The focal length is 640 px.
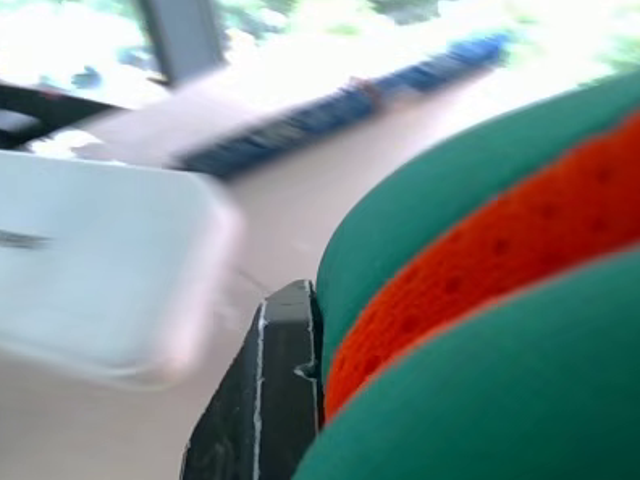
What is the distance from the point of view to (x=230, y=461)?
0.211 ft

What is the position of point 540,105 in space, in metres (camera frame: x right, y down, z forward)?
(0.024, -0.015, 0.071)

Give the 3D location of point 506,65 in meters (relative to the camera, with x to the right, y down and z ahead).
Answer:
(0.185, -0.174, 0.643)

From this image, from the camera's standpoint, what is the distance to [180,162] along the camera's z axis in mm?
553

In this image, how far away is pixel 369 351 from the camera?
65 mm

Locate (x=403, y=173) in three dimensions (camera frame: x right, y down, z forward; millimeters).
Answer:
(11, -8, 82)

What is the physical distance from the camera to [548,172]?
0.214 feet

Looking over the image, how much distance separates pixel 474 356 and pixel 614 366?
1.1 cm

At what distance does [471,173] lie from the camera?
7.2 cm

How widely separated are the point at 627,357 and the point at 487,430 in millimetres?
13

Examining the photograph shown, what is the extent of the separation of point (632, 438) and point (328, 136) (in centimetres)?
53.3

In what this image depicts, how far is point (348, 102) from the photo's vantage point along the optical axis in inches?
24.21

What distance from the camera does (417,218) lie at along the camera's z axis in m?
0.074

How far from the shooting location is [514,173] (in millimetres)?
68

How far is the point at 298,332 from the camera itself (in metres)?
0.074
